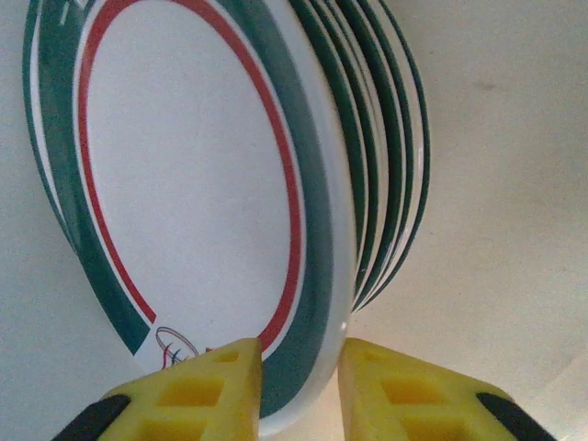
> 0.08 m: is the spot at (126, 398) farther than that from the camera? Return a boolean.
false
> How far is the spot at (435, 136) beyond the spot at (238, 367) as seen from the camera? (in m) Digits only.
0.062
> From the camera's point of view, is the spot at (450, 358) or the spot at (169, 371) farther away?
spot at (450, 358)
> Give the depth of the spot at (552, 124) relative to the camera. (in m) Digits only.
0.116
